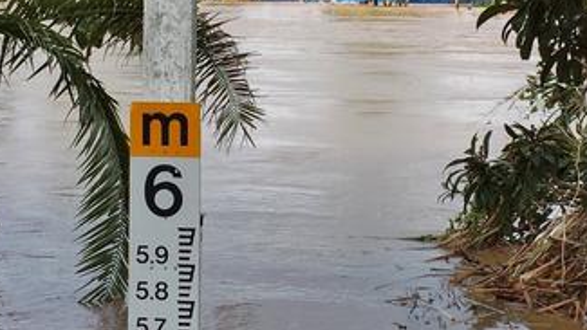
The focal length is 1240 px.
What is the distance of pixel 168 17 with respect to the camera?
4.46 m

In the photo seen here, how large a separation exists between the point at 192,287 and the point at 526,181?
3358 mm

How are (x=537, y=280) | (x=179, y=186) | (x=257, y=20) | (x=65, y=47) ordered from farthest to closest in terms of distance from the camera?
(x=257, y=20), (x=537, y=280), (x=65, y=47), (x=179, y=186)

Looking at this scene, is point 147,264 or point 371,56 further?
point 371,56

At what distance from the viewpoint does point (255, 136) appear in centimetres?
1305

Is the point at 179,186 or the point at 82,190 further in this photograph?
the point at 82,190

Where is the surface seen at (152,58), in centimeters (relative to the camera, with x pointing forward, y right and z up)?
(445, -50, 38)

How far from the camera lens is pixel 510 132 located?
24.2 feet

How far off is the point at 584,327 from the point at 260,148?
638 cm

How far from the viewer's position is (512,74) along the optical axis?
22301 mm

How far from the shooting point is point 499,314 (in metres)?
6.46

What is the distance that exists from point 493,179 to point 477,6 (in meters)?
1.05

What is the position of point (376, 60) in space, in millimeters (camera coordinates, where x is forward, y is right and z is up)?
(25248, 1687, 2128)

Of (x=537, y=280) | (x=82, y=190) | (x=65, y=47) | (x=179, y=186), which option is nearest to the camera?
(x=179, y=186)

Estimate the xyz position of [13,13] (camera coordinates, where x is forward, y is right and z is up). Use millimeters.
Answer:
(5319, -1201, 651)

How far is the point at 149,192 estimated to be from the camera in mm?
4393

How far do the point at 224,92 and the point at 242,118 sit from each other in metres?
0.17

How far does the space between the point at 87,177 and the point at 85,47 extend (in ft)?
2.08

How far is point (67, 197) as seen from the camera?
943cm

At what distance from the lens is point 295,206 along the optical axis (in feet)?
30.7

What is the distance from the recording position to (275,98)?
17.1 m

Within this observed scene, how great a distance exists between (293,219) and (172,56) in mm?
4528

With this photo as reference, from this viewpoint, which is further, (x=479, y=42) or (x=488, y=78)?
(x=479, y=42)
